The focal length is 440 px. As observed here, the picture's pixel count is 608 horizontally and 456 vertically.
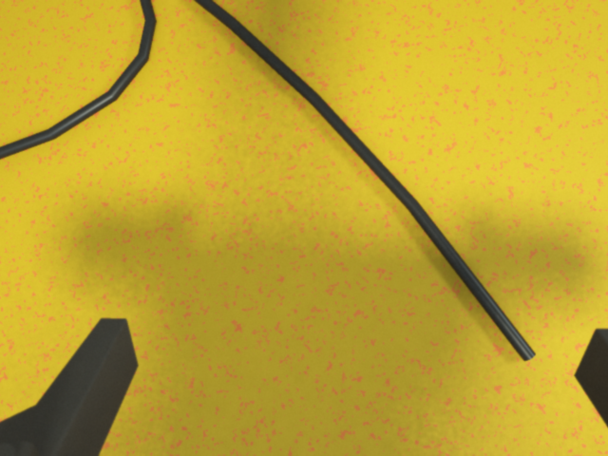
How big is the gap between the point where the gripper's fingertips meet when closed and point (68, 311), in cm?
13.0

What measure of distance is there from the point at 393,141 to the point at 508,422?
10.6cm

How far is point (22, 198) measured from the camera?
17.8 centimetres

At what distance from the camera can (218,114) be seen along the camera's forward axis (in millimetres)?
176

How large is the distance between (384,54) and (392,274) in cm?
8.5

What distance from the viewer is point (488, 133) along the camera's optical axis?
0.165 m

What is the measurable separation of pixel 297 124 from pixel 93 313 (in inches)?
4.18

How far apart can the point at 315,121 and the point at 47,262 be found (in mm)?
119

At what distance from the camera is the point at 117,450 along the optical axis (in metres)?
0.159

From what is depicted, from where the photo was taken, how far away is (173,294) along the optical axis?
166mm

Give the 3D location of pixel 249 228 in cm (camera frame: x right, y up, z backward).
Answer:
(-2.1, 0.0, -16.7)

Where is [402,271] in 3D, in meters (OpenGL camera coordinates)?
(0.035, -0.016, -0.160)

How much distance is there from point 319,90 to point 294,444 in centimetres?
13.1

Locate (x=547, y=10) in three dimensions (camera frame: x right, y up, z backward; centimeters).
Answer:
(9.3, 8.3, -17.0)

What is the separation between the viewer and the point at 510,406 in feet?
0.493

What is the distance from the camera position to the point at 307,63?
0.176 metres

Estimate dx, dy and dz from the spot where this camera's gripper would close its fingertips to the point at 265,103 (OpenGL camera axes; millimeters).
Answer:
(-25, 73, -89)

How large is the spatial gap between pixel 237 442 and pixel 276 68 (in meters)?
0.139

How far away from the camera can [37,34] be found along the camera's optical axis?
7.42 inches

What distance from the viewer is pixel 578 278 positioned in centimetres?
15.5
